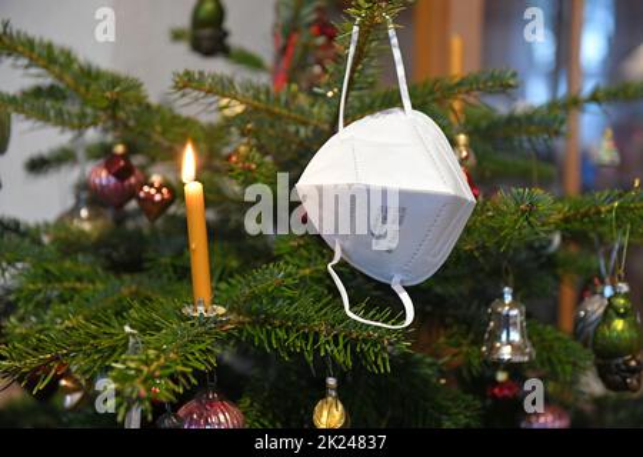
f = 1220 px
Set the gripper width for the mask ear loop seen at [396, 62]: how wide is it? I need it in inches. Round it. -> 2
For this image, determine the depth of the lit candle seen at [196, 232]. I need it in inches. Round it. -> 39
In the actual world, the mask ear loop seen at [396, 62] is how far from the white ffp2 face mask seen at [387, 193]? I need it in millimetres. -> 121
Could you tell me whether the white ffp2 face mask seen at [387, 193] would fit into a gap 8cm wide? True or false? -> false
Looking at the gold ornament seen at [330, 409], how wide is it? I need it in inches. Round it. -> 1
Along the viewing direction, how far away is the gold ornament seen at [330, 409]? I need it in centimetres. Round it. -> 104
